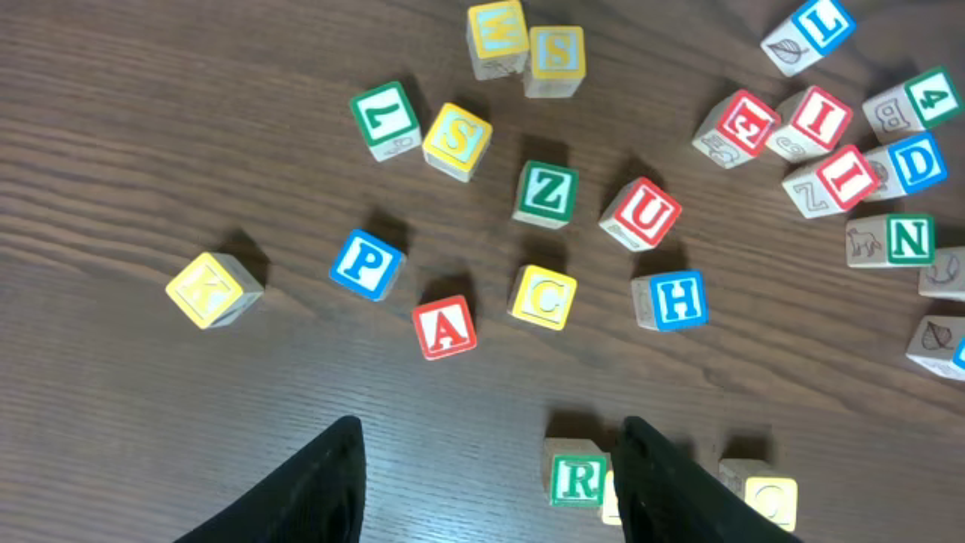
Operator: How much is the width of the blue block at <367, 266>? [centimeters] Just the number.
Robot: 3.1
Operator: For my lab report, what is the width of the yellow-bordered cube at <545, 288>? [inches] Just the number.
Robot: 1.3
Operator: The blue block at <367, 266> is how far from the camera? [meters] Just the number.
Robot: 0.263
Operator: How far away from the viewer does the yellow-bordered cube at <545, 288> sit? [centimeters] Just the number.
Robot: 27.0
